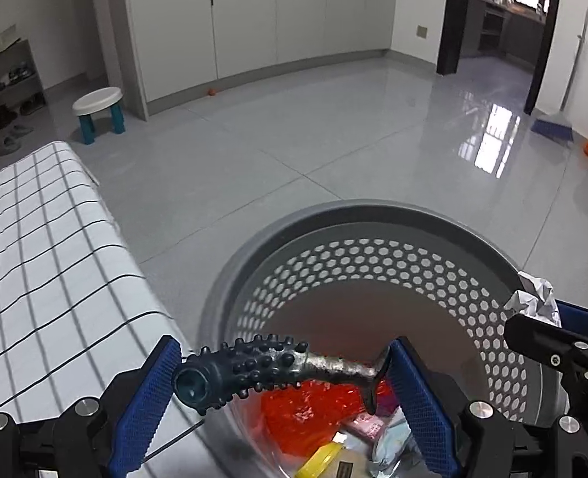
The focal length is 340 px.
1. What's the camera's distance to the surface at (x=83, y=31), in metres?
around 1.988 metres
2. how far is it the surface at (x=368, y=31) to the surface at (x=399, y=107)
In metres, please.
around 1.011 metres
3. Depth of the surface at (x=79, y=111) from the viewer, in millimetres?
around 1227 millimetres
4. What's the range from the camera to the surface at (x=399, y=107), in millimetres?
around 1639 millimetres
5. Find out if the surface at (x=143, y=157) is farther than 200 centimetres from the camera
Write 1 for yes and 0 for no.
0
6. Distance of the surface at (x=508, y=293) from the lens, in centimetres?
around 24.3 centimetres
